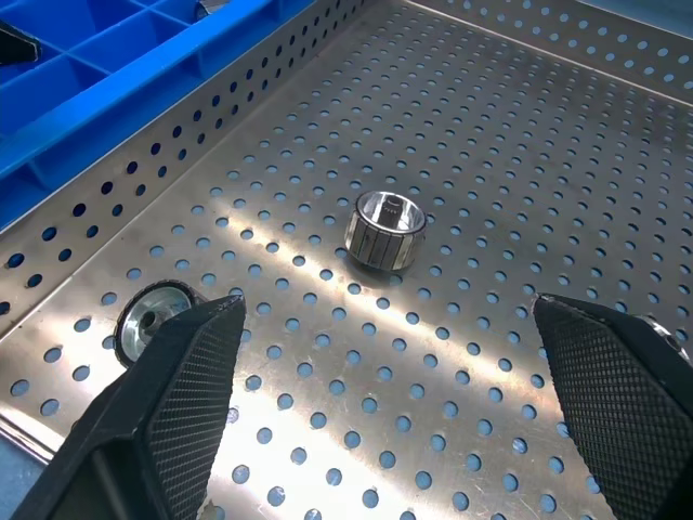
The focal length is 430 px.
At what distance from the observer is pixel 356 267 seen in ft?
0.77

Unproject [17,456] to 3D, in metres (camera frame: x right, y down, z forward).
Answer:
(-0.122, 0.074, 0.159)

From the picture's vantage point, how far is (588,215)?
0.922 feet

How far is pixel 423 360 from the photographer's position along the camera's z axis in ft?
0.69

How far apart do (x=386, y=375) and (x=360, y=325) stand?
0.03 m

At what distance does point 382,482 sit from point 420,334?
0.07 metres

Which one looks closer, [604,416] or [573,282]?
[604,416]

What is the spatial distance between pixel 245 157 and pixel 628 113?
0.33m

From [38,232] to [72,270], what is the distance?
3.1 centimetres

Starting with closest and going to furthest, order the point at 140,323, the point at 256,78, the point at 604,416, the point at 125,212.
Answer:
the point at 604,416 < the point at 140,323 < the point at 125,212 < the point at 256,78

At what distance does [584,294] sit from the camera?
24.6 cm

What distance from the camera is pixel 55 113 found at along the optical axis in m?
0.18

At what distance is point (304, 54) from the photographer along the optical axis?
12.78 inches

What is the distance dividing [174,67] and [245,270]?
0.384ft

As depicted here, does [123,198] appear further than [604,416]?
Yes

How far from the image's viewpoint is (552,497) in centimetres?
18.3

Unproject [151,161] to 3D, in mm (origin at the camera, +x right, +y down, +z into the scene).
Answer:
(-101, -52, 225)

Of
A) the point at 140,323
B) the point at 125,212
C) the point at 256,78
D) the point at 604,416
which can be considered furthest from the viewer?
the point at 256,78

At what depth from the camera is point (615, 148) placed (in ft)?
1.07

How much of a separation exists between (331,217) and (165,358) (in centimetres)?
19.0

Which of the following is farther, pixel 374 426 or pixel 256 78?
pixel 256 78

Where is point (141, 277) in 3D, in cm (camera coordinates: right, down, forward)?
(-10.1, 0.9, 21.5)

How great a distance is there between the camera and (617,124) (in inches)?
13.68
